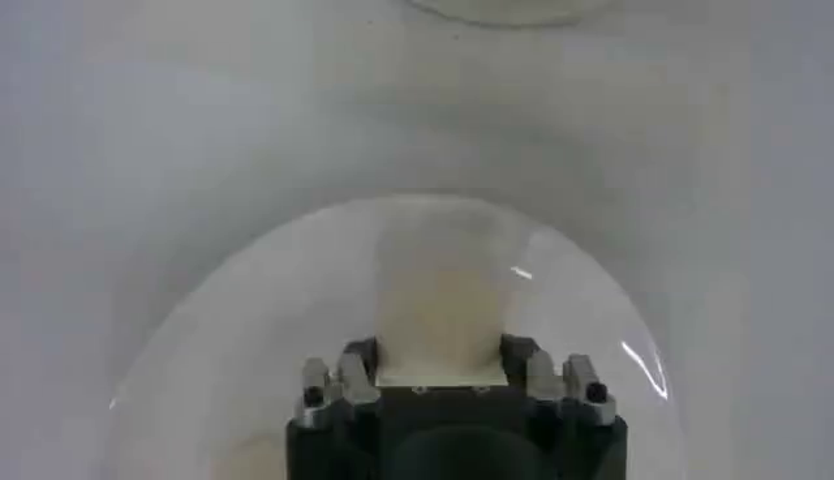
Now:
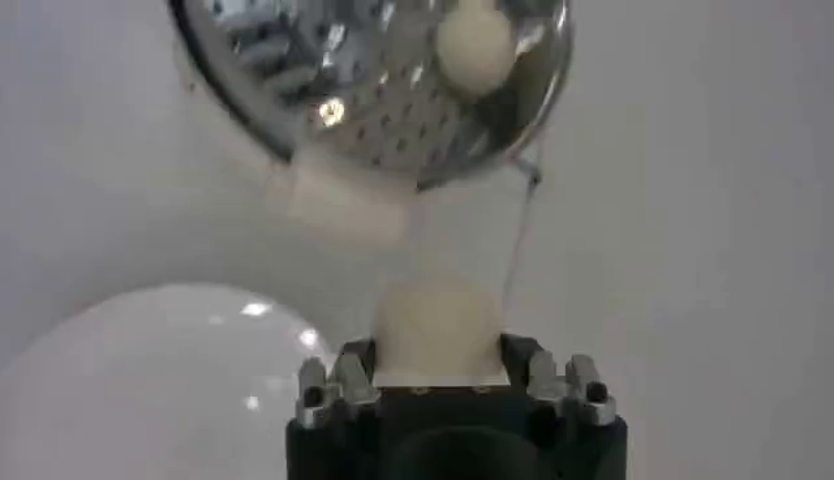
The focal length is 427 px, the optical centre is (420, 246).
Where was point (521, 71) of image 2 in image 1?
out of view
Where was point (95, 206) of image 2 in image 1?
[186, 110]
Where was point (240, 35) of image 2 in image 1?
out of view
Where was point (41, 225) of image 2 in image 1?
[120, 155]
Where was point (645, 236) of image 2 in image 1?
out of view
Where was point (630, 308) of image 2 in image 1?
out of view
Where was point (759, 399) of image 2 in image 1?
out of view
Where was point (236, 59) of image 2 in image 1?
out of view
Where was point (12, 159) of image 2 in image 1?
[56, 60]
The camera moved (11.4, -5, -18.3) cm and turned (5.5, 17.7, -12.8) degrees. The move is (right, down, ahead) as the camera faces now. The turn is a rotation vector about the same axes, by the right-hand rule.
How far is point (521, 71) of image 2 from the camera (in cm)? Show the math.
Same point in image 1: out of view, so can't triangulate
Estimated depth ≈ 36.0 cm
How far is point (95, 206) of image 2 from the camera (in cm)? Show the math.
Same point in image 1: (186, 110)
Lens distortion: small
With the camera's turn undone = (186, 110) rotated by (-5.5, -17.7, 12.8) degrees = (31, 52)
Parallax in y = 52 - 206 = -154 px
Pixels from centre = 52 - 246 = -194 px
Depth = (focal length × move down - pixels from centre × move ahead) / parallax = (427 × (-5) - (-194) × (-18.3)) / (-154) = (-2135 - 3550.2) / (-154) = -5685.2 / (-154) = 36.9 cm
